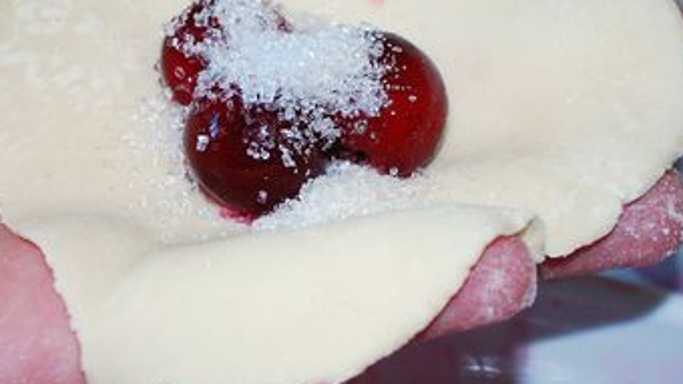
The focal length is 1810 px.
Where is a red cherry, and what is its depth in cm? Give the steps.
Pixel: (400, 113)
Edge pixels: (382, 171), (418, 49)
Size in the image = √((418 − 382)² + (171 − 49)²) = 127 px
True size ≈ 1.9 cm
Distance = focal length × true size ÷ size in the image = 1810 × 1.9 ÷ 127 = 27.1 cm
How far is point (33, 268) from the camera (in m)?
0.259
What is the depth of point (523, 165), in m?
0.266
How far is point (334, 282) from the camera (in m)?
0.247
